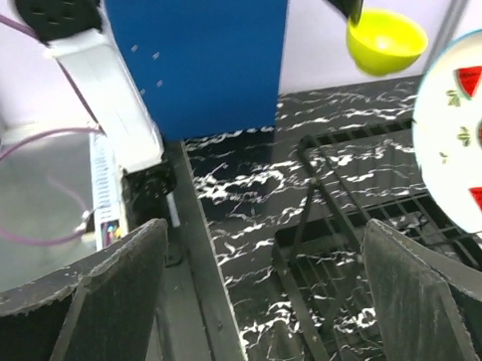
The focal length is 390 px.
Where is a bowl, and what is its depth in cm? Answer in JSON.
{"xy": [386, 41], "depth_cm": 54.0}
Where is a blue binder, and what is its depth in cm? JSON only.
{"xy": [198, 34], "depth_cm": 62.7}
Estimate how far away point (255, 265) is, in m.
0.59
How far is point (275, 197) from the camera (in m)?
0.69
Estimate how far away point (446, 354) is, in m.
0.08
